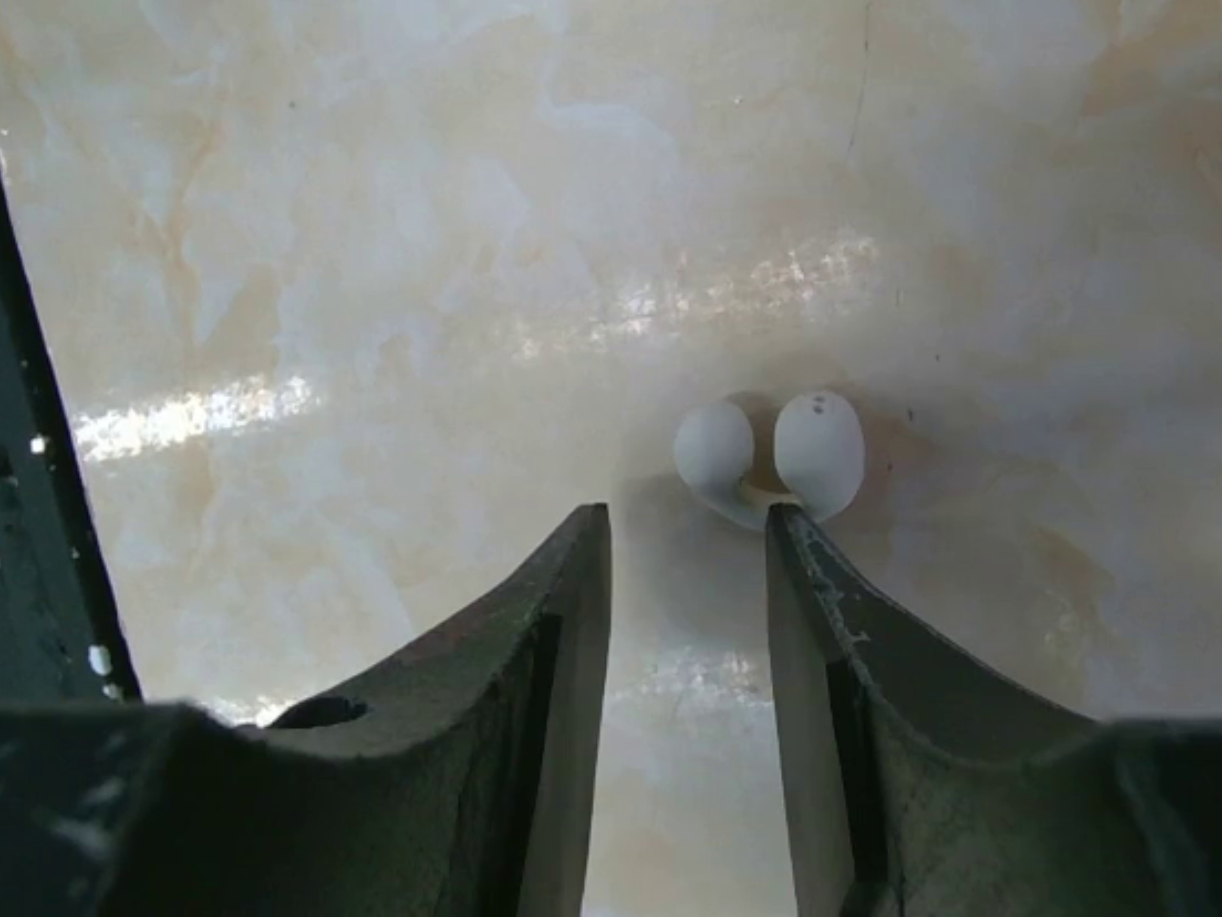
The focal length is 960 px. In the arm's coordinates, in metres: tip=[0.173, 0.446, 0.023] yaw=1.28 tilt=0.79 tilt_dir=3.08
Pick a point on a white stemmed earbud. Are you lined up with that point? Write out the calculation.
White stemmed earbud: at (815, 428)
Spot straight below the gripper: (701, 513)
Gap right in the image ≈ 0.019 m
Gap up in the image ≈ 0.016 m
Image right, in the arm's axes = (cos(yaw), sin(yaw)) = (cos(1.28), sin(1.28)) = (0.287, 0.958)
Image up, in the arm's axes = (-sin(yaw), cos(yaw)) = (-0.958, 0.287)
Move = gap right × image right + gap up × image up = 0.019 × (0.287, 0.958) + 0.016 × (-0.958, 0.287) = (-0.010, 0.023) m
New position = tip + move = (0.173, 0.446) + (-0.010, 0.023) = (0.163, 0.469) m
Distance to move = √((-0.010)² + 0.023²) = 0.025 m
Lined up (within 0.02 m)? 0.025 ≥ 0.02, so no
